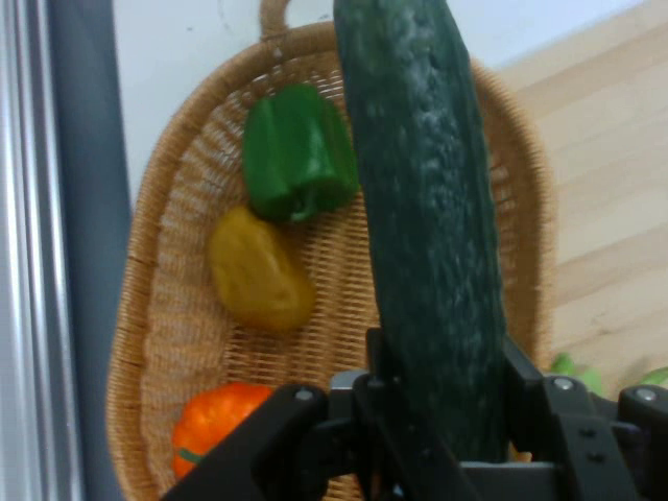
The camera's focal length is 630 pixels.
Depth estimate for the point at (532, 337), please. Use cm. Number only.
33.9
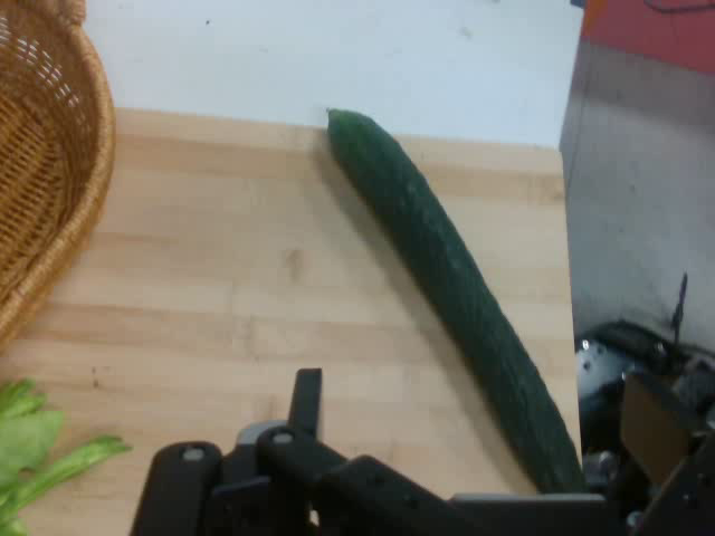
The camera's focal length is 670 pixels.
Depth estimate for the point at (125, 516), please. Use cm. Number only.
38.6
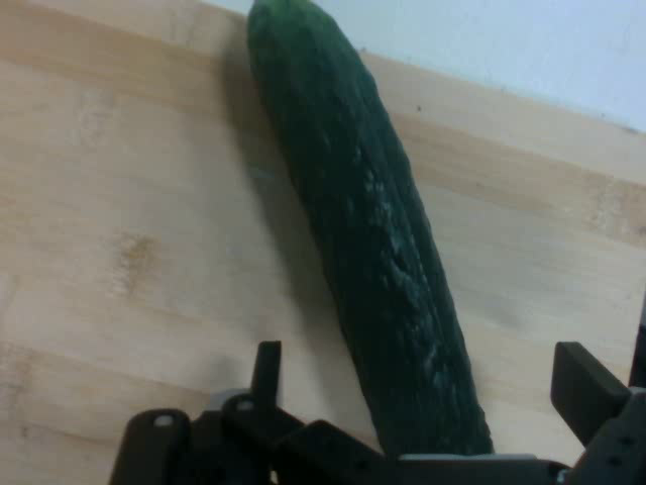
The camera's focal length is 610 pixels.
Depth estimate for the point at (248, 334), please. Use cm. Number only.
22.0
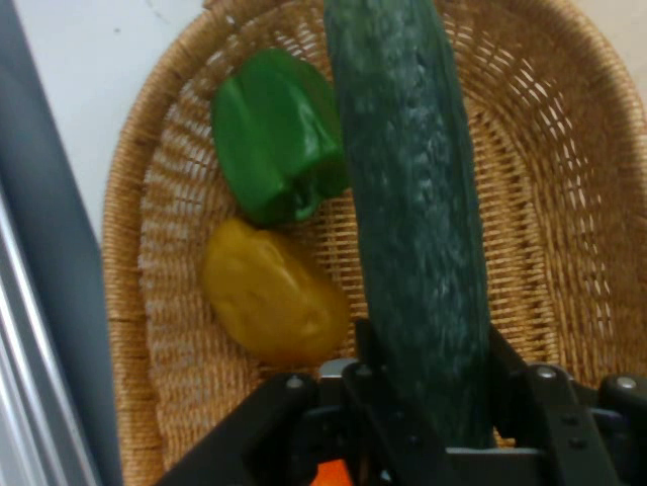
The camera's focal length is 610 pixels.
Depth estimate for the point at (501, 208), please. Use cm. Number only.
33.0
